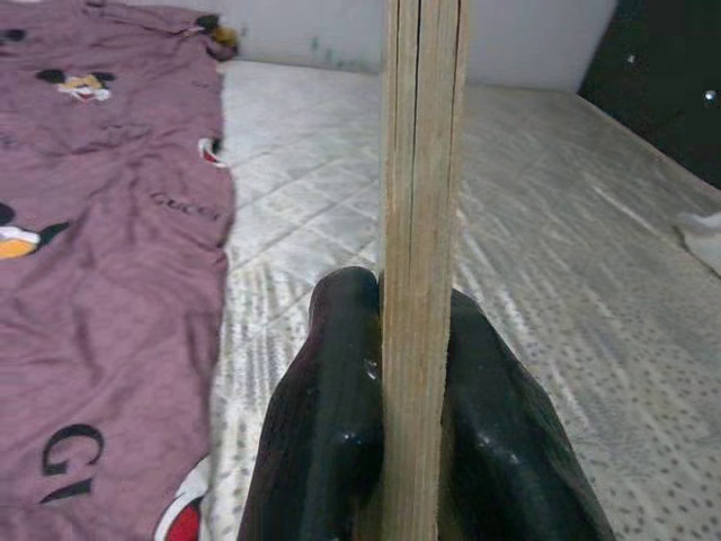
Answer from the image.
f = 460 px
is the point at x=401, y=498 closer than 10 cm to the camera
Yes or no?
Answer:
Yes.
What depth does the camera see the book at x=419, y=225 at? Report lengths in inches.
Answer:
The camera is 2.4 in from the book at x=419, y=225.
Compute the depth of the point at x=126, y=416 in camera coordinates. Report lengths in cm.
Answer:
The point at x=126, y=416 sits about 39.4 cm away.
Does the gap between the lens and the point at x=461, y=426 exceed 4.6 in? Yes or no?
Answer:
No.
